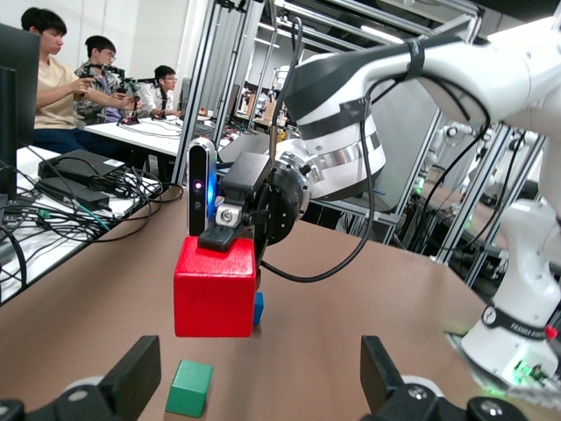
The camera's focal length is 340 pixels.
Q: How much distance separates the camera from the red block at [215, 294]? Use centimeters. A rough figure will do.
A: Maybe 31 centimeters.
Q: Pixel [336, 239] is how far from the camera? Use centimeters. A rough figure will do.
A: Estimated at 141 centimeters.
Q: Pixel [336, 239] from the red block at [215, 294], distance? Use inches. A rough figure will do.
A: roughly 45 inches
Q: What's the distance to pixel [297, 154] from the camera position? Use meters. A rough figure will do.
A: Looks like 0.48 meters.
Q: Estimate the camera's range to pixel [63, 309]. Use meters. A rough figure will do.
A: It's roughly 0.61 meters from the lens.
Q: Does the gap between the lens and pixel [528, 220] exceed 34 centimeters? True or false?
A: true
